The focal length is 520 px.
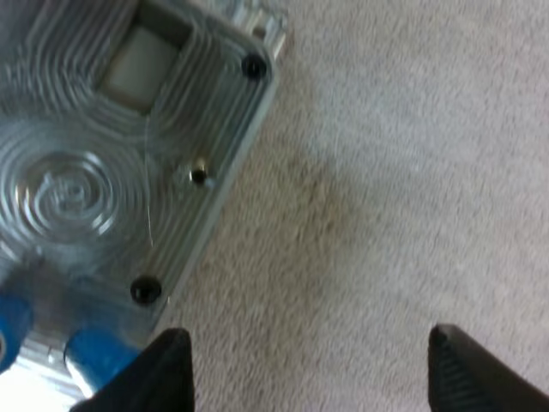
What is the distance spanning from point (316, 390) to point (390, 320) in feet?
0.187

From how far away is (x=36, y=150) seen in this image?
0.575 ft

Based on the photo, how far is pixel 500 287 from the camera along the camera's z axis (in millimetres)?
322

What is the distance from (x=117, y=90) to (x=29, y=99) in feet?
0.093

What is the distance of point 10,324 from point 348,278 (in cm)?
17.7

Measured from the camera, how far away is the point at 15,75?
0.174 meters

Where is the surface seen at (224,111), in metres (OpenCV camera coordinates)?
(-0.022, -0.040, 0.201)

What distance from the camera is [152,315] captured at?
187 mm

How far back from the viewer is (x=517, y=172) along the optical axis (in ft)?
1.082

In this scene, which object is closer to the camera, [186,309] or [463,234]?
[186,309]

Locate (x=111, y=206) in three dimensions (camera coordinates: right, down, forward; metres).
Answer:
(-0.060, -0.003, 0.184)

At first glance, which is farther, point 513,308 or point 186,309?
point 513,308

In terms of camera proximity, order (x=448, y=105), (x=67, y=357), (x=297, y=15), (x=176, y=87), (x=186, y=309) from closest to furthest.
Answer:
(x=67, y=357)
(x=176, y=87)
(x=186, y=309)
(x=297, y=15)
(x=448, y=105)

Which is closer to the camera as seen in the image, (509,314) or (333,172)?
(333,172)

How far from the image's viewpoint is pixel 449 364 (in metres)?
0.102

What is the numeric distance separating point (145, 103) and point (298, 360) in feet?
0.492

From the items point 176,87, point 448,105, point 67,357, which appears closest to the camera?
point 67,357

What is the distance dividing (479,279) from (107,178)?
0.229 meters

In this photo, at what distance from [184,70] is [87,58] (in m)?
0.034

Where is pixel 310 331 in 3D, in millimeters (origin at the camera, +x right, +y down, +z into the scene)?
(16, 61, 271)

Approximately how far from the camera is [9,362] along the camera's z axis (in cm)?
13.1

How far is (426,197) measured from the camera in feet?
0.992

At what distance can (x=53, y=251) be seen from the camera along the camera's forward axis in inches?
6.93
